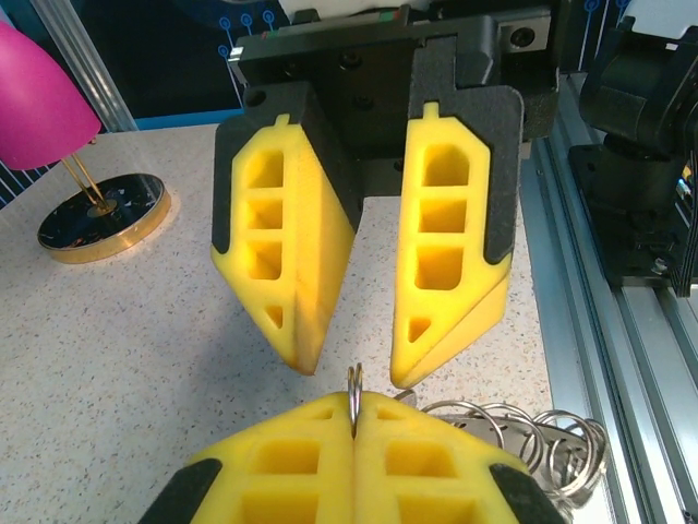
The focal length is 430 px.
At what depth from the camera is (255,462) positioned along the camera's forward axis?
0.067m

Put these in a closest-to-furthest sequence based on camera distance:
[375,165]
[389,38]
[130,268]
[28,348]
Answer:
[389,38], [375,165], [28,348], [130,268]

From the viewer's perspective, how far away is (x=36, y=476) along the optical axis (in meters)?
0.298

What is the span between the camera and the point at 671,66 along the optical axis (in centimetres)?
27.4

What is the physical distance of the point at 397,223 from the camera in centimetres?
43.2

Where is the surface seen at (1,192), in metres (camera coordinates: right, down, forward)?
(-0.504, -0.100, 0.610)

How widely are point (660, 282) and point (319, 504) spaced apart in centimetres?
35.9

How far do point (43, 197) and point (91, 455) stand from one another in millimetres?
469

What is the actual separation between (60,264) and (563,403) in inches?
20.57

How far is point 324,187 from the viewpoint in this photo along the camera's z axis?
12.7 centimetres

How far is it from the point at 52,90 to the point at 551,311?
1.409ft

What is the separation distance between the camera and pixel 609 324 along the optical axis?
0.309 meters

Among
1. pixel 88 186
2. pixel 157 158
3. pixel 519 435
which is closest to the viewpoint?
pixel 519 435

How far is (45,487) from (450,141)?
1.164 ft

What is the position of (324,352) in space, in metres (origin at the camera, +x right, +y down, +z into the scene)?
(-0.019, 0.071, 0.334)

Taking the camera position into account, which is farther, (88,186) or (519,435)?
(88,186)

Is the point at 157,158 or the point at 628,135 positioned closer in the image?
the point at 628,135

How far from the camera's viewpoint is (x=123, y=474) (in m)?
0.288

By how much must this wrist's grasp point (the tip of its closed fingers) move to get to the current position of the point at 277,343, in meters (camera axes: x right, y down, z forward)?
(-0.019, -0.014, 0.013)

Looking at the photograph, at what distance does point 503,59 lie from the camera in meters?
0.120

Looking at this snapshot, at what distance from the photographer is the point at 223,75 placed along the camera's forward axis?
0.713 meters

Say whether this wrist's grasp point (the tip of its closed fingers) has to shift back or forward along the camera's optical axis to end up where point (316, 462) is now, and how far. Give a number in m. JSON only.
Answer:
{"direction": "back", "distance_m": 0.021}

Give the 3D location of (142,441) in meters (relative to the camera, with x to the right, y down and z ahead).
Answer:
(-0.149, 0.130, 0.304)

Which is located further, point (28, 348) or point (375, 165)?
point (28, 348)

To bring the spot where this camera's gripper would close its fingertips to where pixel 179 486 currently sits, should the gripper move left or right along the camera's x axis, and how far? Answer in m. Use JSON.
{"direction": "left", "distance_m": 0.025}

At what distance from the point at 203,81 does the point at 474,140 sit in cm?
74.7

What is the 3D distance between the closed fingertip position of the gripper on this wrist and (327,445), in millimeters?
24
